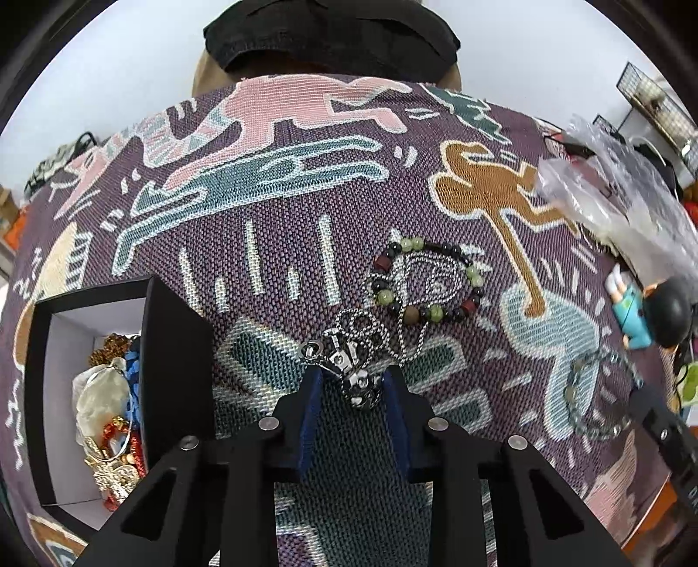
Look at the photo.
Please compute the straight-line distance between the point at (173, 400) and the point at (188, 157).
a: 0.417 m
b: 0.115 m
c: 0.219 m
c
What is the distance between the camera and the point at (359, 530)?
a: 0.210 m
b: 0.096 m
b
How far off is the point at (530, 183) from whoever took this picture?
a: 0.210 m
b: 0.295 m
a
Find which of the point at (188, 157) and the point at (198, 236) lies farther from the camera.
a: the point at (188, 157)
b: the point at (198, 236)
a
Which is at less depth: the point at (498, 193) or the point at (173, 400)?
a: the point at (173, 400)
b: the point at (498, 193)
a
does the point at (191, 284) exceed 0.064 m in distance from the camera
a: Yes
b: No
a
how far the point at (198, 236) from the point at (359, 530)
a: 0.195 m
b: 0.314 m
a
